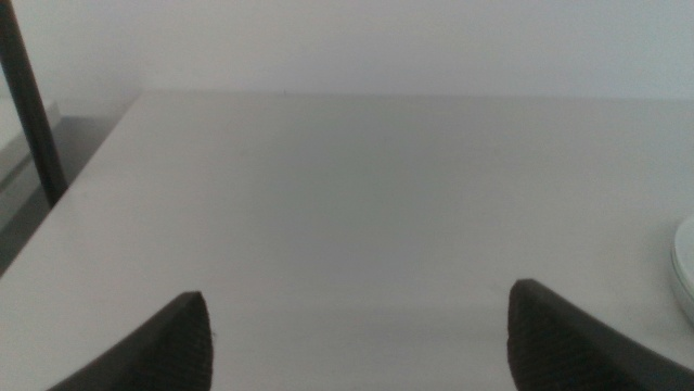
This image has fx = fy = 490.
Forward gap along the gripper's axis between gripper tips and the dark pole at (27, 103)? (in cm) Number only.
31

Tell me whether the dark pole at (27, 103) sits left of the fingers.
yes

